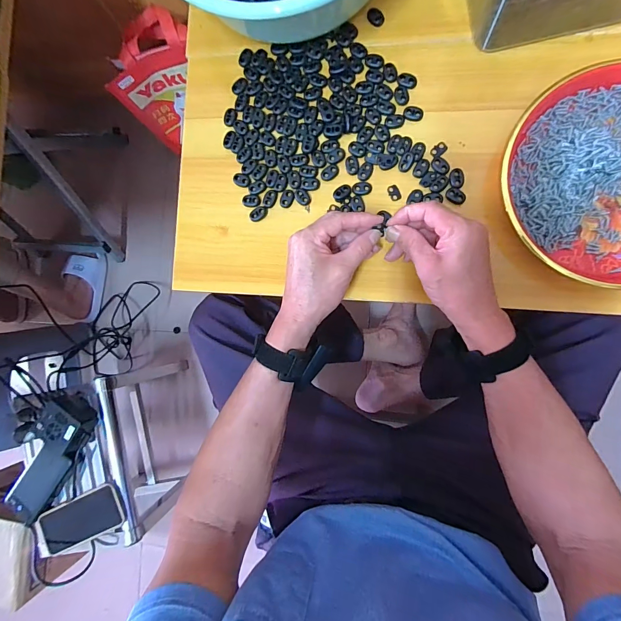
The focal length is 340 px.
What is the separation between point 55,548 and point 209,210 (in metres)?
0.627

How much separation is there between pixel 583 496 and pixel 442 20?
495mm

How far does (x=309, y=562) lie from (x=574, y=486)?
244 millimetres

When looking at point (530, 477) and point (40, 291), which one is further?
point (40, 291)

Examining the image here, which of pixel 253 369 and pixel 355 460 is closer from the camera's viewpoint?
pixel 253 369

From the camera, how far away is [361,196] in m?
0.390

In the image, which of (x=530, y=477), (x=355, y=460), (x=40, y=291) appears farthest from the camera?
(x=40, y=291)

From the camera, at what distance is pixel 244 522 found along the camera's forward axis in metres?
0.330

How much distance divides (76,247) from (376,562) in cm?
98.3

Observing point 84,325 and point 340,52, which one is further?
point 84,325

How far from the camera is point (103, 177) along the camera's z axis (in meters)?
0.943

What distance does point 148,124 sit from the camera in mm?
752

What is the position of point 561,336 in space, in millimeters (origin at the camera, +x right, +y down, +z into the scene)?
(360, 38, 488)

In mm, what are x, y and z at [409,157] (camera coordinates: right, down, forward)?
(110, -170, 379)

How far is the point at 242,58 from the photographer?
0.403 metres

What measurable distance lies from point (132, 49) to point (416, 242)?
2.196 ft

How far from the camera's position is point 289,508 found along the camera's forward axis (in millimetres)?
435

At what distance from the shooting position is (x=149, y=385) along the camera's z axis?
872 mm

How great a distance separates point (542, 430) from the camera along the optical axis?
0.307 metres

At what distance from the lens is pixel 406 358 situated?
28.37 inches

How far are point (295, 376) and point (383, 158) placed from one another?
10.32 inches

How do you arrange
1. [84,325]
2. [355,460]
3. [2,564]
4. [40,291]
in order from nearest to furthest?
[355,460] < [2,564] < [40,291] < [84,325]

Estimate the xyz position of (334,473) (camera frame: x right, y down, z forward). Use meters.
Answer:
(0.033, 0.218, 0.454)
